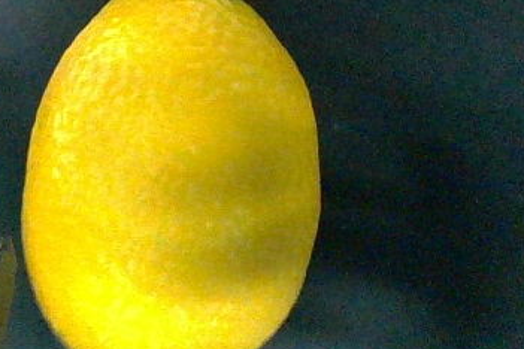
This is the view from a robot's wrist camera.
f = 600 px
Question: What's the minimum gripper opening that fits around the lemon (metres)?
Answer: Around 0.070 m.

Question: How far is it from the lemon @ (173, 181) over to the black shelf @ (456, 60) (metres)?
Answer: Around 0.111 m.

